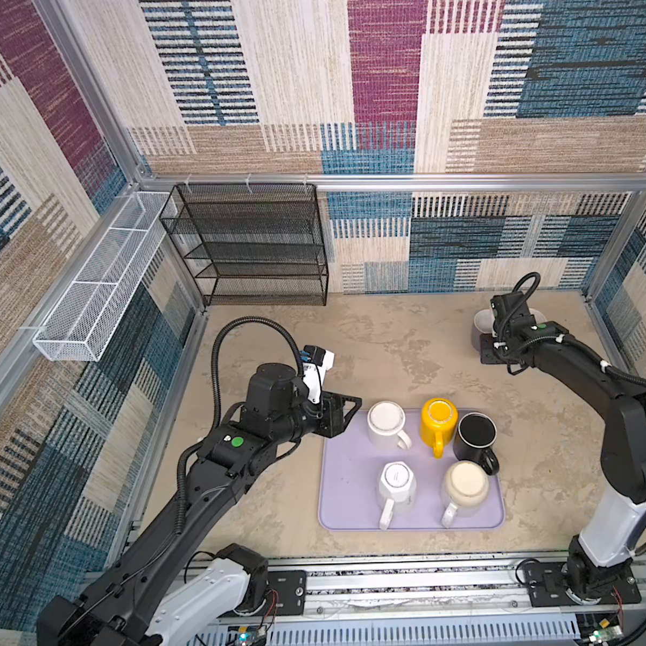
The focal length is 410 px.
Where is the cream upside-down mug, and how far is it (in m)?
(466, 483), 0.788 m
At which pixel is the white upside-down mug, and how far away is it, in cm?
(385, 421), 88.6 cm
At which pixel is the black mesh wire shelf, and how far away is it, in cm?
(243, 244), 112.6 cm
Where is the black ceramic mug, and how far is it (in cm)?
(476, 432), 84.8 cm
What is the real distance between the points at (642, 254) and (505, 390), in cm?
49.0
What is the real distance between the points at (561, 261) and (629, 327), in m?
0.258
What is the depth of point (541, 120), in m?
0.878
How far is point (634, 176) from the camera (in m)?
0.963
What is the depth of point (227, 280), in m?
1.212
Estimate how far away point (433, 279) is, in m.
1.240
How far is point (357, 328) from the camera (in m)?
1.153
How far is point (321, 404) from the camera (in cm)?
66.4
